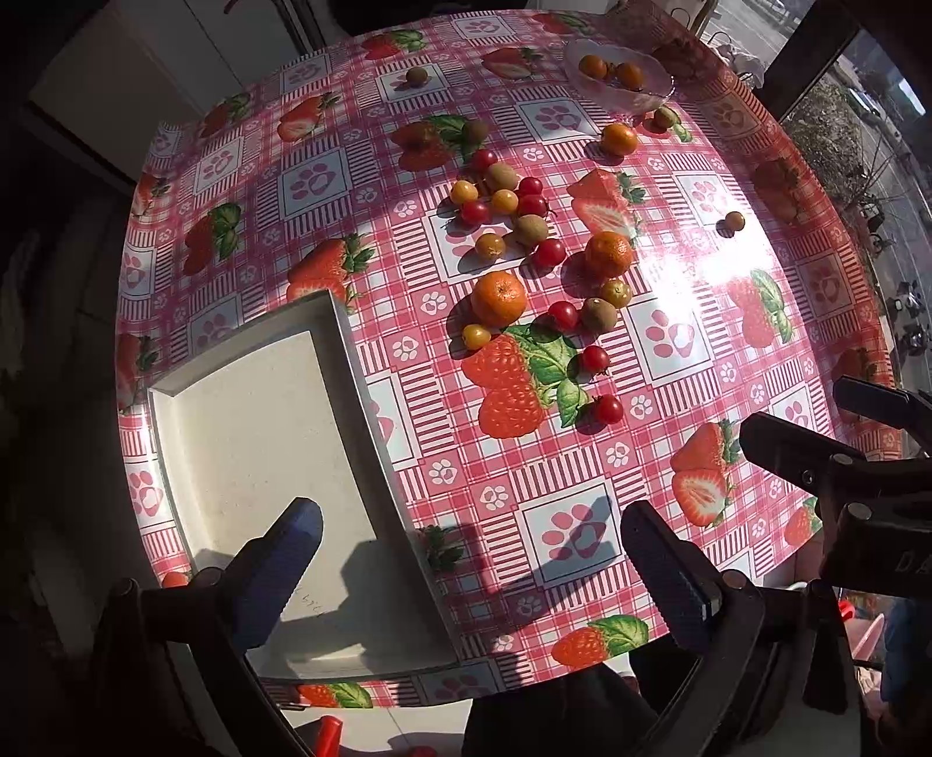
Input: On screen, relative to the tangerine at (x=498, y=297), is the white rectangular tray at (x=262, y=466) up or down?
Output: down
Input: in this photo, which way does the white rectangular tray at (x=262, y=466) have to slide to end up at the tangerine at (x=498, y=297): right or left?
Output: right
Input: Is the tangerine at (x=498, y=297) less than 80mm wide? Answer yes or no.
Output: yes
